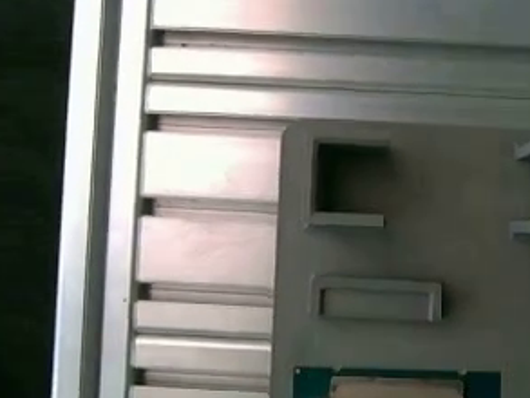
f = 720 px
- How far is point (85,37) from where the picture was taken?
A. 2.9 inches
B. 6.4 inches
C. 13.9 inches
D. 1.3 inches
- C
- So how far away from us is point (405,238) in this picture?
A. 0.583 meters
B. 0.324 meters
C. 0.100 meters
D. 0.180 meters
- B
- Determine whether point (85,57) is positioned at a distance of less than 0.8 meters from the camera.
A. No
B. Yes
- B
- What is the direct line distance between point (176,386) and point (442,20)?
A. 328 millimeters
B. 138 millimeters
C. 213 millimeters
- C
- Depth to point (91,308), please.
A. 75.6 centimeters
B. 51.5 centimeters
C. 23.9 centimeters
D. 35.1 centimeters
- D
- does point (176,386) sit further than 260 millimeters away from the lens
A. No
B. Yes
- B
